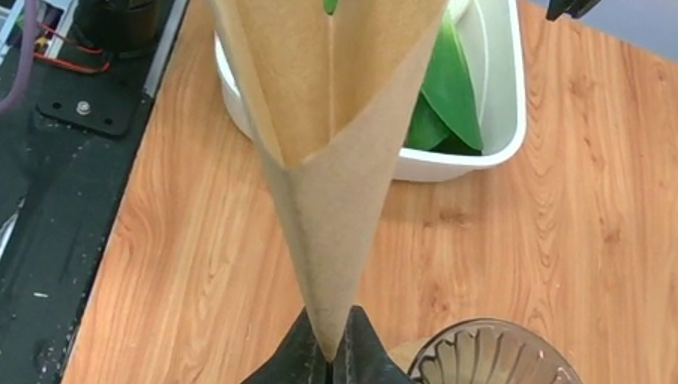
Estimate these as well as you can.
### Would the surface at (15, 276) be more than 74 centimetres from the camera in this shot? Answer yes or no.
No.

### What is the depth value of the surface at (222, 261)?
The camera is 50.1 centimetres from the surface at (222, 261).

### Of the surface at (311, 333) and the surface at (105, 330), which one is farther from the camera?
I think the surface at (105, 330).

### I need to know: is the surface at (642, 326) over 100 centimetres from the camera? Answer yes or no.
No.

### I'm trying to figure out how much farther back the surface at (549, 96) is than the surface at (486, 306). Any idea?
15.6 centimetres.

